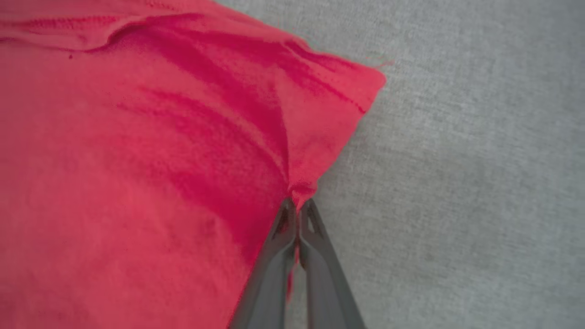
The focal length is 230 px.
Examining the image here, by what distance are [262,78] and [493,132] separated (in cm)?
13.2

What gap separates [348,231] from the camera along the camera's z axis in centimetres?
11.9

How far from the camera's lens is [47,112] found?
0.121 metres

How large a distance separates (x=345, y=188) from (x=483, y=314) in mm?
105

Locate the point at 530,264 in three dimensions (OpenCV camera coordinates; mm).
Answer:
(134, 56, 121)

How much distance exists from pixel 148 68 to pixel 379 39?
0.419ft

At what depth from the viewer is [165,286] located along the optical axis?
0.108 m

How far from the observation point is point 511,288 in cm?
12.0

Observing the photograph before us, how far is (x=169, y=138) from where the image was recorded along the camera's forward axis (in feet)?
0.390

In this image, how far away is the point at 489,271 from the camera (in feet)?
0.393

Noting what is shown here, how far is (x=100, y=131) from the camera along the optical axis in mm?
120

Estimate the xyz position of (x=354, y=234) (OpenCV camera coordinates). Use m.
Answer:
(0.033, 0.037, 0.119)

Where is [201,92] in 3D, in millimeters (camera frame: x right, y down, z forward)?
(-48, -39, 120)

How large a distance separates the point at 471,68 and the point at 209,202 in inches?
6.42

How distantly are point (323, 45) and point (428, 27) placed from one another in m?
0.063

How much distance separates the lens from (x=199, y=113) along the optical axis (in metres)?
0.120

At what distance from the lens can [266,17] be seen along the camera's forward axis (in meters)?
0.127

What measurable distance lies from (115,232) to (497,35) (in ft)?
0.791
